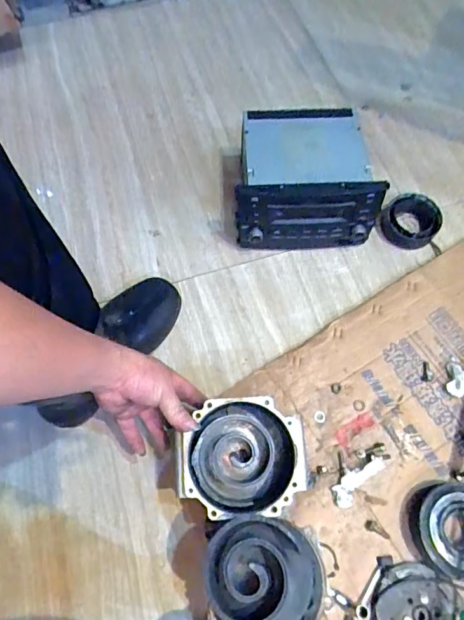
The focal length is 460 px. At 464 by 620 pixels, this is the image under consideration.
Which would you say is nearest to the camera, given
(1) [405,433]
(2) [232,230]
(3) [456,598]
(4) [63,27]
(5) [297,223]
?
(3) [456,598]

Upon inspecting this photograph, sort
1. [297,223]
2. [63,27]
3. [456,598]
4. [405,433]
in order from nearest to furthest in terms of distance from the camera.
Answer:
[456,598] → [405,433] → [297,223] → [63,27]

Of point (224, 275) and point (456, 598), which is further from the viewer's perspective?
point (224, 275)

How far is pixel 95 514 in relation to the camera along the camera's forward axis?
22.91 inches

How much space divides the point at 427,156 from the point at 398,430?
56.1 centimetres

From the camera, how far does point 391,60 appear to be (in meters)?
0.950

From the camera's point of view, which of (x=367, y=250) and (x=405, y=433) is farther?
(x=367, y=250)

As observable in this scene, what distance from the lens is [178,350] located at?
0.674 meters

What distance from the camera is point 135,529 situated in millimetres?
576

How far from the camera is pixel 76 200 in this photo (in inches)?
30.57

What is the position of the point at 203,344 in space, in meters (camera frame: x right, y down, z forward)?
(-0.042, 0.051, 0.678)

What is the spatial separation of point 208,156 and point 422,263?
0.419 meters

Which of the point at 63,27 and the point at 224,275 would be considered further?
the point at 63,27

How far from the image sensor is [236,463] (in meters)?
0.529

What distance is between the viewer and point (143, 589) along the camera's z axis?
551 millimetres

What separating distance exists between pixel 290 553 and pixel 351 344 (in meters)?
0.311

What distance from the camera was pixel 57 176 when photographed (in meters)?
0.783

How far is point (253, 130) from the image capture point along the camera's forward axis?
72.1 cm

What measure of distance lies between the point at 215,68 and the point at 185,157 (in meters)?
0.251

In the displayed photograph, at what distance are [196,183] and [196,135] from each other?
111 millimetres

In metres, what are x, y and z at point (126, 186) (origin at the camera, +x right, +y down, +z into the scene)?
(-0.183, -0.214, 0.796)

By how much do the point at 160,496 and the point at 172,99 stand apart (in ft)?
2.329

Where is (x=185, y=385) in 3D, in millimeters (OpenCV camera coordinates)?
(-54, 88, 538)
